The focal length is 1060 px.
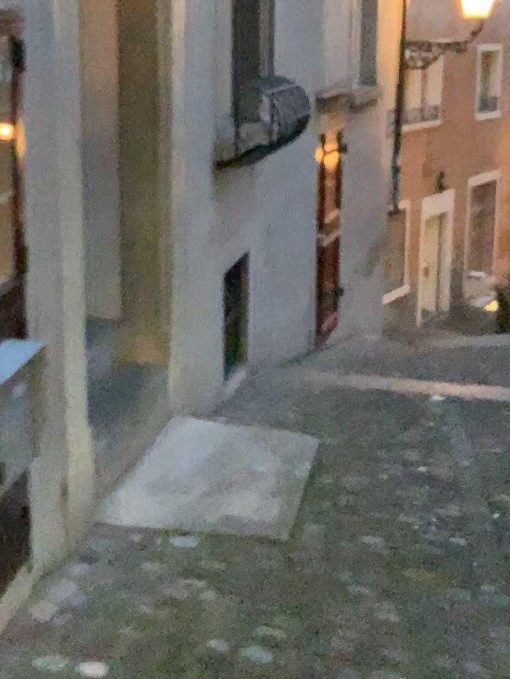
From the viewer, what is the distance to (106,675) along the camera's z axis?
8.59ft

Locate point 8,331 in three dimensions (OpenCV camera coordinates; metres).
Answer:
(-0.63, -0.02, 2.66)

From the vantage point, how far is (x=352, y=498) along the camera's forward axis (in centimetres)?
403

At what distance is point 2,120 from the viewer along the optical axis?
2708 millimetres

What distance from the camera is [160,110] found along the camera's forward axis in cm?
439

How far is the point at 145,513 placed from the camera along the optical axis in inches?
142

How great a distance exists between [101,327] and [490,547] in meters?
1.65

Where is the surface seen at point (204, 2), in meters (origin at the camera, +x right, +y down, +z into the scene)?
(-0.22, -1.53, 4.69)

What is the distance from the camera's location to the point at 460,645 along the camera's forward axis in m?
2.96

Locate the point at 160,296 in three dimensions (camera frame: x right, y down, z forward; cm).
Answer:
(-42, -19, 473)

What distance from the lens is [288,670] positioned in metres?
2.72

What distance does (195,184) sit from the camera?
189 inches

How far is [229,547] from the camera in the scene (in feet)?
11.3
